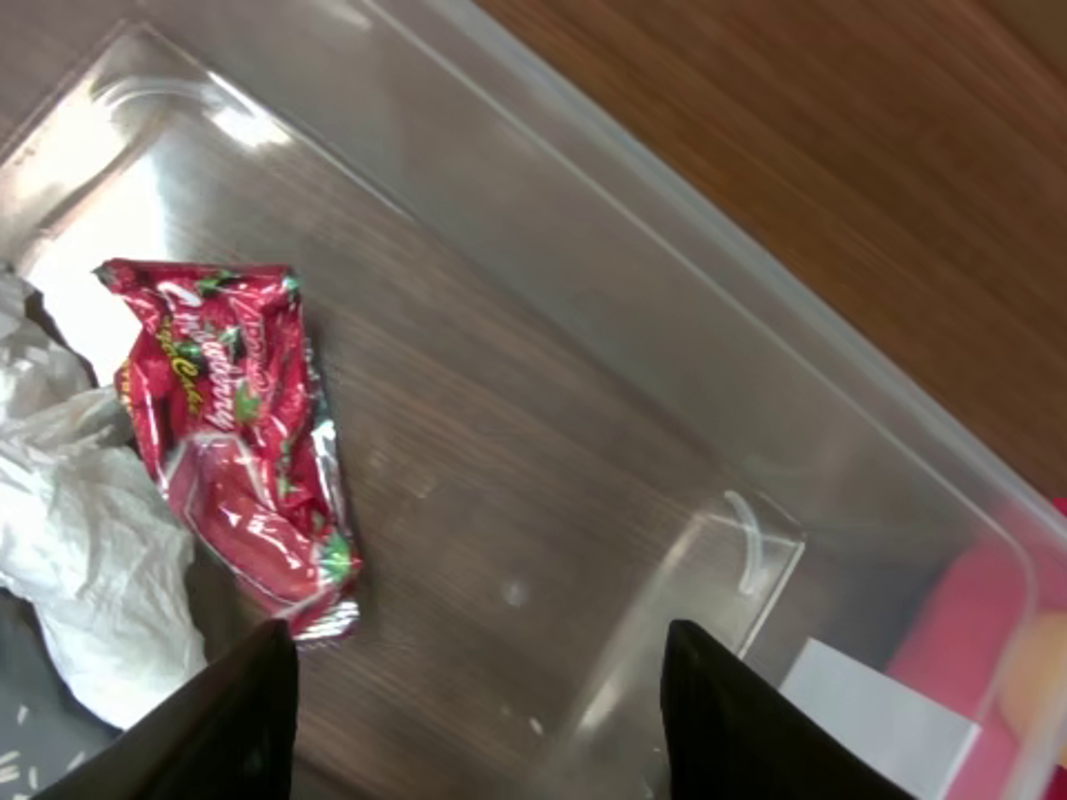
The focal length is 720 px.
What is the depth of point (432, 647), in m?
0.238
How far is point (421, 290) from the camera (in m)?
0.238
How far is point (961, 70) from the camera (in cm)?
29.1
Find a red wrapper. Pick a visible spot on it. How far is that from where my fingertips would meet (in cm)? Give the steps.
Where the fingertips would meet: at (478, 657), depth ≈ 9.5 cm
Red wrapper: at (221, 387), depth ≈ 20.6 cm
Forward = object depth - fingertip depth = 20.6 - 9.5 = 11.1 cm
Right of the fingertips ≈ -7.5 cm
Down from the fingertips ≈ -3.8 cm
Distance = sqrt(forward^2 + right^2 + down^2) = sqrt(11.1^2 + (-7.5)^2 + (-3.8)^2) = 13.9 cm
